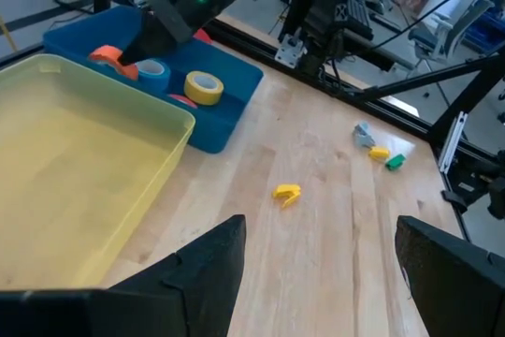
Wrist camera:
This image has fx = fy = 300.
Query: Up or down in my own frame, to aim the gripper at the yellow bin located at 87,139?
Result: down
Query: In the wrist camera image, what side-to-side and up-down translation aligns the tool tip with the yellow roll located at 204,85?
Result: 6.0 inches left, 0.7 inches up
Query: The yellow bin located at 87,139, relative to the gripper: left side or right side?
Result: left
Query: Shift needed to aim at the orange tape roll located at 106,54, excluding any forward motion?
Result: 10.0 inches left, 2.6 inches up
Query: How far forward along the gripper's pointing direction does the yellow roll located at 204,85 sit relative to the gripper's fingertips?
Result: 16.4 inches
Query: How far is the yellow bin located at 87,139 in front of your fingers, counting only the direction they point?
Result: 10.2 inches
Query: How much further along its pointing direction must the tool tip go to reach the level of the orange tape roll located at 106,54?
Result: 12.8 inches
